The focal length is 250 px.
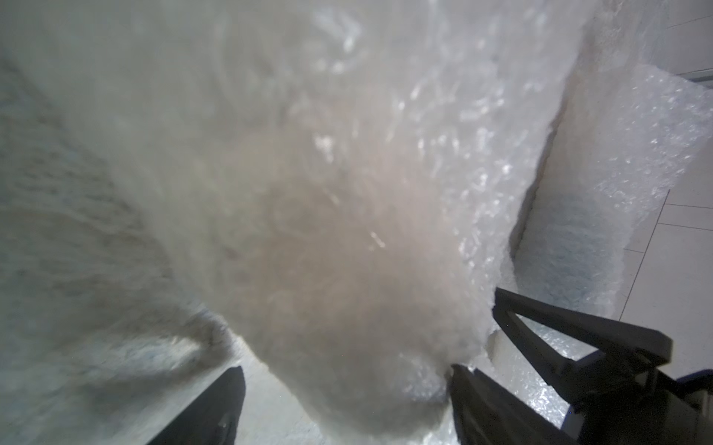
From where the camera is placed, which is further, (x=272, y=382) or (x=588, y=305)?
(x=588, y=305)

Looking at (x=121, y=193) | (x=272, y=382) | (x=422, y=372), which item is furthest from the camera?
(x=272, y=382)

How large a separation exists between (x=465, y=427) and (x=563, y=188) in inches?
7.91

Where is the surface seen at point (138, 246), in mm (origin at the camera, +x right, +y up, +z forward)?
(-62, -5, 73)

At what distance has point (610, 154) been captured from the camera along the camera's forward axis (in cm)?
18.9

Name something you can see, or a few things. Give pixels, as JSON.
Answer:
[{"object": "wrap", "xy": [327, 250]}]

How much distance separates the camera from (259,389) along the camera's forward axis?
107 mm

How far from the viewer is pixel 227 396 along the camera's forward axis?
3.14 inches

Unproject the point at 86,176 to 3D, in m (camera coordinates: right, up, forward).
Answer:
(-0.068, 0.012, 0.064)

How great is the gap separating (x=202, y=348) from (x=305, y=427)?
0.244ft

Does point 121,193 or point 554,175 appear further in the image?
point 554,175

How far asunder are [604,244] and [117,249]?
0.29 meters

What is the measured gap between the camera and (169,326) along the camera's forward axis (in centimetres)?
8.2

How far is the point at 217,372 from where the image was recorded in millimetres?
95

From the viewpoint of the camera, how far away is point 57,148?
60 mm

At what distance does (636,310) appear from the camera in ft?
1.64

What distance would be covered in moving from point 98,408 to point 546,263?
27.3 centimetres

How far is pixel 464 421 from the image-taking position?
8.0cm
